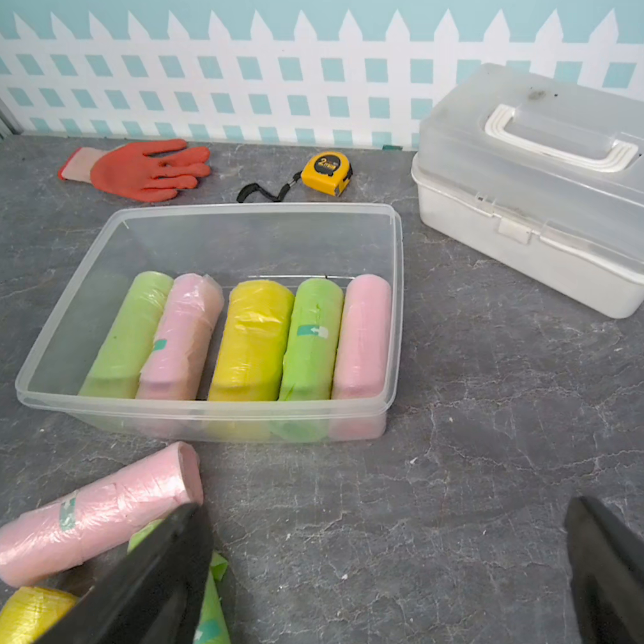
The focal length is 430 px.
In this image, how far are the gripper's fingertips from the light green roll seen at (x=122, y=356)? Answer in cm.
37.8
Depth of the storage box seen at (x=561, y=174) from the viewer? Answer in cm.
37.5
How far into the scene is the pink roll seen at (x=54, y=536), counting from the camera? Answer in cm.
31.0
To line the hand up with the pink roll seen at (x=54, y=536), how far left or right, and how far up or down? Answer in cm.
24.0 to the left, 19.8 down
Align with the storage box seen at (x=561, y=174): left or right?
right
What is the two-direction offset between the gripper axis and the yellow roll seen at (x=37, y=605)? Answer in cm.
23.3 to the left, 21.5 down
How much more must the gripper move forward for its fingers to be level with the yellow roll seen at (x=37, y=605)? Answer in cm.
10.4
